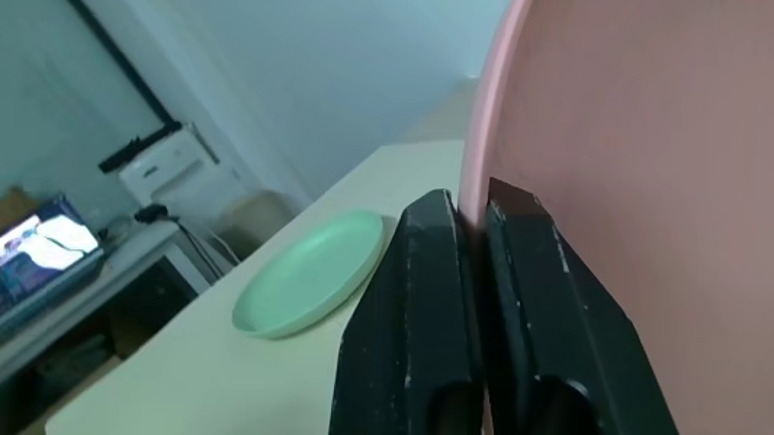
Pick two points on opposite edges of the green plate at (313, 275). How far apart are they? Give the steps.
Actual size ≈ 19.2 cm
Edges: (242, 331), (382, 222)
Size in pixels = sqrt((382 - 242)^2 + (331 - 222)^2) = 177 px
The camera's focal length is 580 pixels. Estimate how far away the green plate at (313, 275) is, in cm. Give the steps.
Distance from the camera = focal length * actual size / size in pixels = 580 * 19.2 / 177 = 62.9 cm
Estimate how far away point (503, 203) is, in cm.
8.0
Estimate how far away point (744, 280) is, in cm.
13.9
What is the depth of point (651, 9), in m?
0.128
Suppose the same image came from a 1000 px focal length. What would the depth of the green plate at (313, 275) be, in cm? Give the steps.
Distance from the camera = focal length * actual size / size in pixels = 1000 * 19.2 / 177 = 108.5 cm
